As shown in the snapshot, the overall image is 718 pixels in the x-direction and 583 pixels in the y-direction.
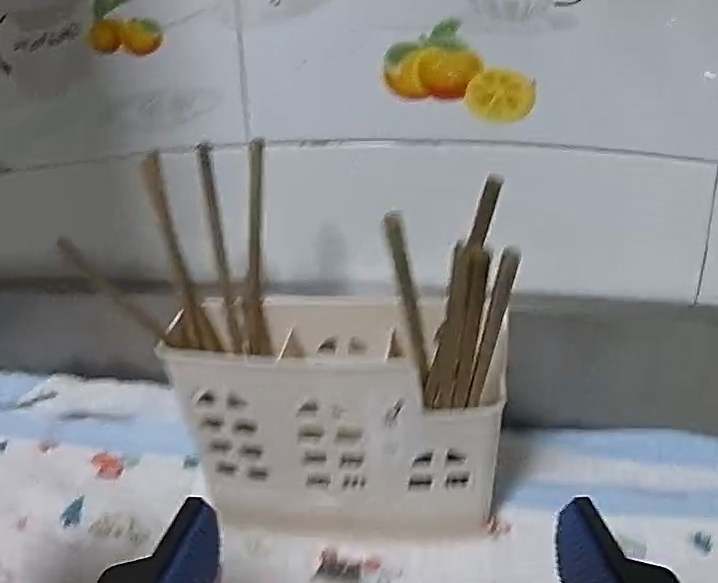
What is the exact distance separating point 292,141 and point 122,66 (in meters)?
0.149

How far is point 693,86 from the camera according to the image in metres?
0.347

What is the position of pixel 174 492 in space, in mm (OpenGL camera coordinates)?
(-138, -147, -424)

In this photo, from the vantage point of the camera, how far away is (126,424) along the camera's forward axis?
1.616 ft

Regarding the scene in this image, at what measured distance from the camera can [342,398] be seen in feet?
1.066

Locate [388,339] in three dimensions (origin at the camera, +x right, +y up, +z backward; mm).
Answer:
(18, -30, -376)

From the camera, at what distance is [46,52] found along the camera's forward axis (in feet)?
1.402

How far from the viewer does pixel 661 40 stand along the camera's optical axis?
340 mm

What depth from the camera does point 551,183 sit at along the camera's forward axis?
401 mm

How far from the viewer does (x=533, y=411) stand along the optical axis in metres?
0.450

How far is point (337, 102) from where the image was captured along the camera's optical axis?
0.407m

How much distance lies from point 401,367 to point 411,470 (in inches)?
3.00

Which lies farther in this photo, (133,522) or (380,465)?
(133,522)

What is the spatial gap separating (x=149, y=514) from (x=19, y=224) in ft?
0.972

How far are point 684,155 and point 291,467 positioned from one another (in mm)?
330

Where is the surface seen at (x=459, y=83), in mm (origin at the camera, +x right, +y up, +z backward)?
(65, 138, -385)

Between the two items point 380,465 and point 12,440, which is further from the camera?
point 12,440

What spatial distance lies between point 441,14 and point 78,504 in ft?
1.420

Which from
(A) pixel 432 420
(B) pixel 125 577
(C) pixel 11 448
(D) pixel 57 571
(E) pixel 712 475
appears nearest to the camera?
(B) pixel 125 577

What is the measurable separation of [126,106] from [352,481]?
32.3cm

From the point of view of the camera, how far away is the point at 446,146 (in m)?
0.406

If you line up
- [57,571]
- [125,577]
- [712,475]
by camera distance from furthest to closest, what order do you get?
[712,475] > [57,571] > [125,577]

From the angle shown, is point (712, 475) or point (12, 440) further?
point (12, 440)
